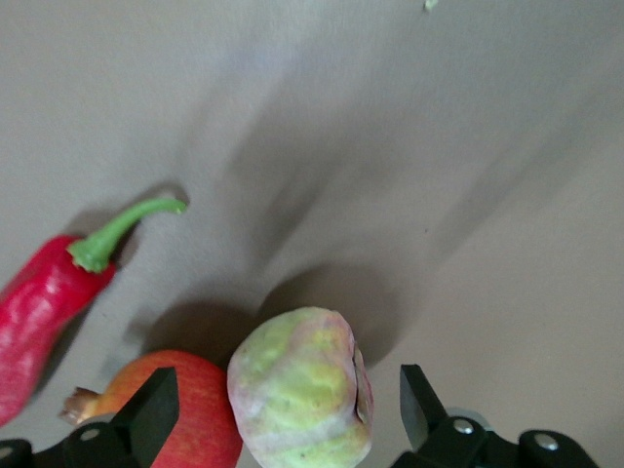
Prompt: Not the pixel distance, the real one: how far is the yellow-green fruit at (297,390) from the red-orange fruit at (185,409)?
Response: 5.2 centimetres

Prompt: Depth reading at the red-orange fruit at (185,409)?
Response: 16.4 centimetres

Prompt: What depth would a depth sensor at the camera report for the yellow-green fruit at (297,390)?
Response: 15.5 centimetres

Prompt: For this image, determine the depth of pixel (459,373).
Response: 23.1 centimetres

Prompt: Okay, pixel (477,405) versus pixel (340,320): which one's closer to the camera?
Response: pixel (340,320)

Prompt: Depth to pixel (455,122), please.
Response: 17.3 centimetres

